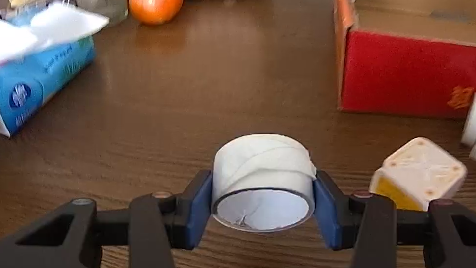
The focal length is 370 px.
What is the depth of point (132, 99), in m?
0.300
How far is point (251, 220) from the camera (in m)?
0.138
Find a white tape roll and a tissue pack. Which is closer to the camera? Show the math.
White tape roll: at (264, 174), depth ~ 13.3 cm
Tissue pack: at (0, 97), depth ~ 23.5 cm
Comparison: 13.3 < 23.5
Answer: white tape roll
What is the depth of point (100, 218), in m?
0.094
